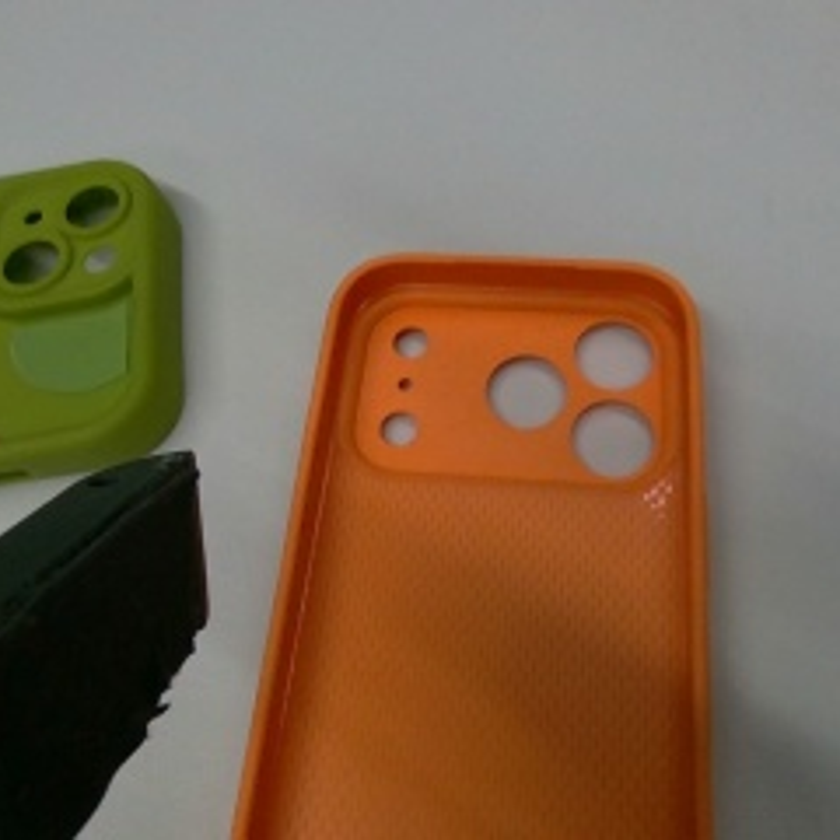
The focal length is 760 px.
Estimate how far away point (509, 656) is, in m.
0.136
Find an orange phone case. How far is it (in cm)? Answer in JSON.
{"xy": [509, 579], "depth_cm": 14.2}
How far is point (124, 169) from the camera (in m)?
0.175
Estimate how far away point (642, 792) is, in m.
0.126
